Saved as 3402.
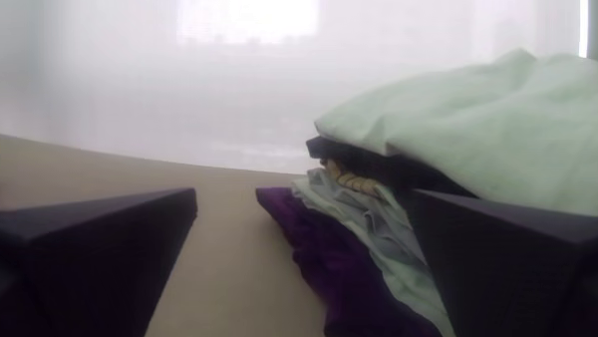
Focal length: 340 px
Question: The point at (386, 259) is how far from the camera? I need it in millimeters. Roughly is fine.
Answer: Approx. 250 mm

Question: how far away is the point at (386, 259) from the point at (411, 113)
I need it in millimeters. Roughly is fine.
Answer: Approx. 111 mm

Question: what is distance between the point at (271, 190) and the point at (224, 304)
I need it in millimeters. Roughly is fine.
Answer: Approx. 172 mm

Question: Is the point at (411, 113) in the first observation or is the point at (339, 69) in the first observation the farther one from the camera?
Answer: The point at (339, 69) in the first observation

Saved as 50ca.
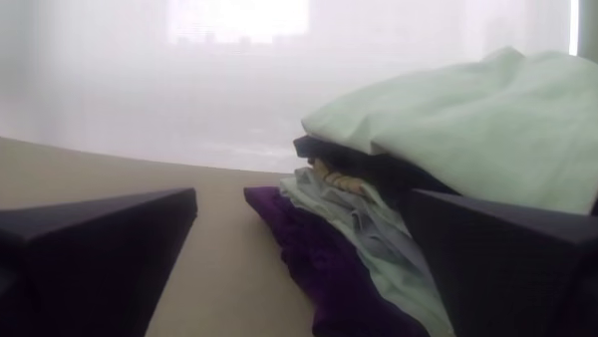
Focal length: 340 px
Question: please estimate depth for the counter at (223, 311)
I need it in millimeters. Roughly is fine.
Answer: Approx. 269 mm

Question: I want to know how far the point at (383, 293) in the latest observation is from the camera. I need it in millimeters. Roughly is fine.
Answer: Approx. 229 mm

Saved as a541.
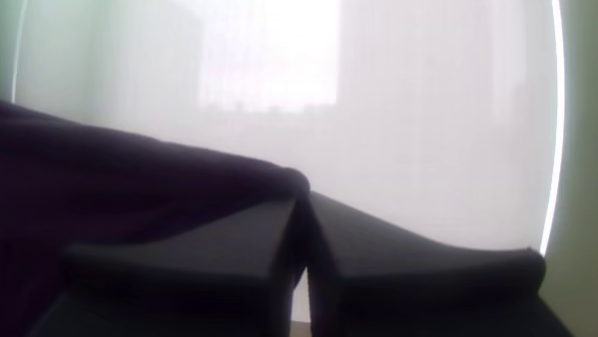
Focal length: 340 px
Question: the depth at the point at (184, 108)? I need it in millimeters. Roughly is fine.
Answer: Approx. 745 mm

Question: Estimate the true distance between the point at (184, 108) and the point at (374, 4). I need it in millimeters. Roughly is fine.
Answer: Approx. 476 mm

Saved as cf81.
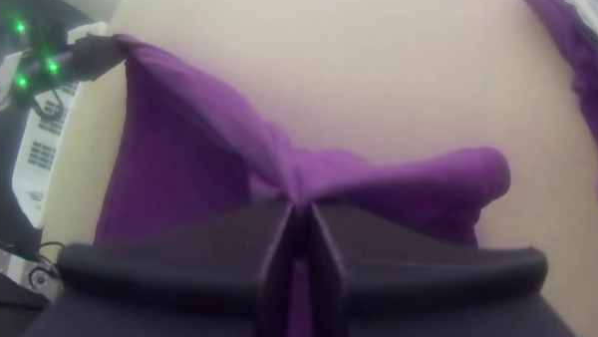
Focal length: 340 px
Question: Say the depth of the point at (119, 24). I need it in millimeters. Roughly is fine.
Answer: Approx. 681 mm

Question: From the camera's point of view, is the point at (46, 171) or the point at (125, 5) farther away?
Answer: The point at (46, 171)

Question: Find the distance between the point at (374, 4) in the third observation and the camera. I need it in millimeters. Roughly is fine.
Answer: Approx. 633 mm

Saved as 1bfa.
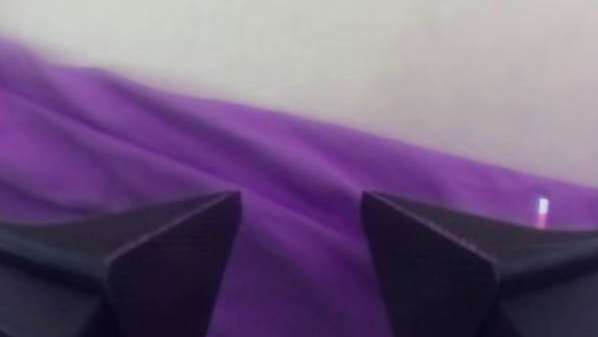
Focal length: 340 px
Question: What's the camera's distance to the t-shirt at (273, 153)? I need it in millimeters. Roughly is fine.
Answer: Approx. 114 mm

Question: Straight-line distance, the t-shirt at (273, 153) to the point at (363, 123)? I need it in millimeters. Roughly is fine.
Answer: Approx. 43 mm

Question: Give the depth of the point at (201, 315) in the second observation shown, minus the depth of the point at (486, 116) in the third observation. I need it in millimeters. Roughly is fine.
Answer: -355 mm

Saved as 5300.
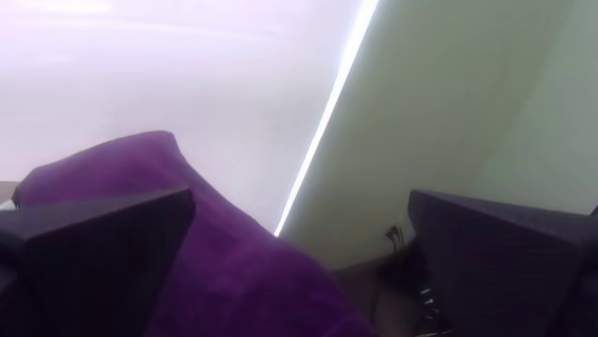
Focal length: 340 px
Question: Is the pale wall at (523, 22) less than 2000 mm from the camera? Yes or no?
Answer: Yes

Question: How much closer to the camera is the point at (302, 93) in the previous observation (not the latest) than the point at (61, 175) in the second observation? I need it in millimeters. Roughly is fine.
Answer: 338 mm

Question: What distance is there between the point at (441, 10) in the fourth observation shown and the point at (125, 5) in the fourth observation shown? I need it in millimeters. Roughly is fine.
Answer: Approx. 739 mm

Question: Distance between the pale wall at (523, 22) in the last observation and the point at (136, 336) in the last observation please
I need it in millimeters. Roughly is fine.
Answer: Approx. 1213 mm

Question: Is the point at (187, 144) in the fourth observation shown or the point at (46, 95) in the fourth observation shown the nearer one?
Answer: The point at (187, 144) in the fourth observation shown

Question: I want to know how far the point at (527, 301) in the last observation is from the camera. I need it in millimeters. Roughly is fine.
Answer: Approx. 53 mm

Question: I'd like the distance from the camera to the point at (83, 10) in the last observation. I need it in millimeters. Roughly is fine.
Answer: Approx. 417 mm

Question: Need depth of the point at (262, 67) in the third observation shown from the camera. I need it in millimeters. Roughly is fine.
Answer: Approx. 697 mm

